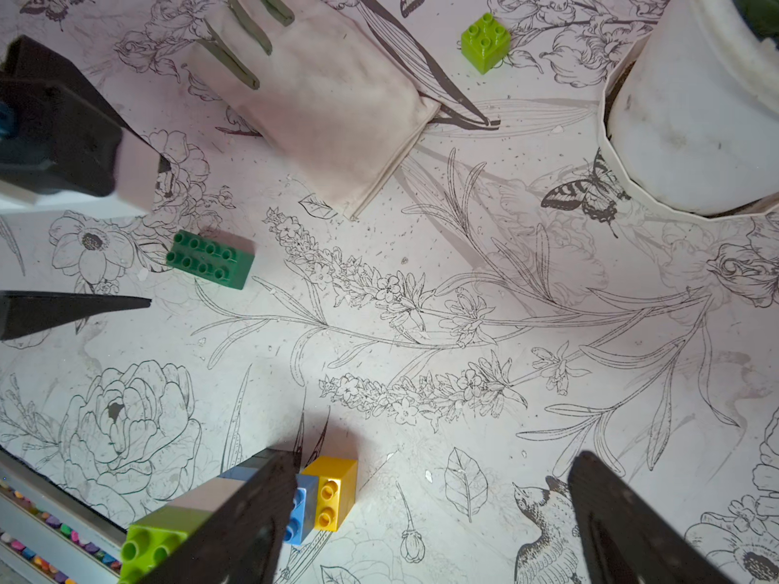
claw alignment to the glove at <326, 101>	10.1 centimeters to the left, 9.5 centimeters up
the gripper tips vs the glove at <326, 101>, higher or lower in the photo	lower
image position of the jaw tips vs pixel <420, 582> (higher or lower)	higher
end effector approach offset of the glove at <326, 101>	28.5 centimeters
